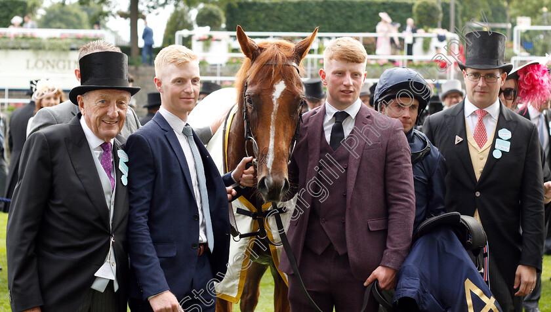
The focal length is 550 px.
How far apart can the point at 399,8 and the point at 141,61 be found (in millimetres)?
11534

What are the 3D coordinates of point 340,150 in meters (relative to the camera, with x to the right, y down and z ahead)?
(0.33, -0.03, 2.84)

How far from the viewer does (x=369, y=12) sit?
24.0 m

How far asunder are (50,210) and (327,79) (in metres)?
1.51

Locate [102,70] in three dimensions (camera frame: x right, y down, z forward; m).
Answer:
(-0.80, -0.40, 2.54)

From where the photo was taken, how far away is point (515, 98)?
4297 millimetres

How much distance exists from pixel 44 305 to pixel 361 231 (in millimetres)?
1492

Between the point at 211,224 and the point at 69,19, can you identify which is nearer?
the point at 211,224

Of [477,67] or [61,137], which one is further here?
[477,67]

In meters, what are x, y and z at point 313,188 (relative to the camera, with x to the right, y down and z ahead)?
(0.20, 0.17, 2.88)

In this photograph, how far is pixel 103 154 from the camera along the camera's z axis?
2570 mm

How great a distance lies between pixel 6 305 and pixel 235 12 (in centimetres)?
2022

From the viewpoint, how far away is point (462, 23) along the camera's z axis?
3033 cm

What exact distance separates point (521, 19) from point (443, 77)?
6856mm

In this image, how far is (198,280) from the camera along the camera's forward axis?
262 cm

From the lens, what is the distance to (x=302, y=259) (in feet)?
9.51

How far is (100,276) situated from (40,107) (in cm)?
426

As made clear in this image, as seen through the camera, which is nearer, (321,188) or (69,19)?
(321,188)

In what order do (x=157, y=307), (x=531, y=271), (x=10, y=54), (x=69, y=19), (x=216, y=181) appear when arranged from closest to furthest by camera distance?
(x=157, y=307)
(x=216, y=181)
(x=531, y=271)
(x=10, y=54)
(x=69, y=19)

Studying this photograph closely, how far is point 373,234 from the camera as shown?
9.00ft

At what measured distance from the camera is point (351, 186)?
9.03 ft

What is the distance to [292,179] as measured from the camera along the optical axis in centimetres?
314

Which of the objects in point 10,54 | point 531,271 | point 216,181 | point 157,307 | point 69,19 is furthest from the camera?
point 69,19
